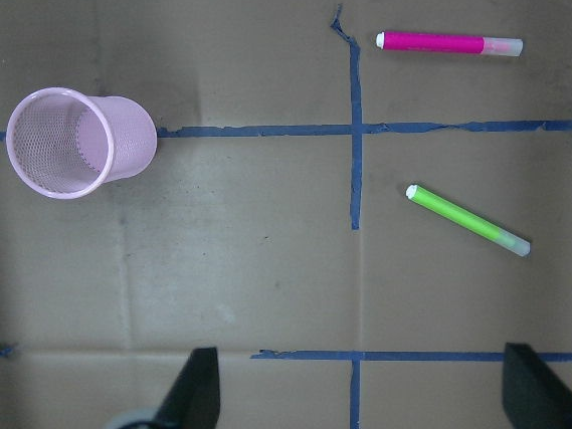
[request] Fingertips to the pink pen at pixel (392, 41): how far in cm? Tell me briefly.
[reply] It measures 33.9 centimetres.
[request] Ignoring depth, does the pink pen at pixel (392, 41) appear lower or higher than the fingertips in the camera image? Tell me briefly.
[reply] In the camera image, the pink pen at pixel (392, 41) appears higher than the fingertips.
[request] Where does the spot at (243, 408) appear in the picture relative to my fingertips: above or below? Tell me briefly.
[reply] In the picture, the spot at (243, 408) is below the fingertips.
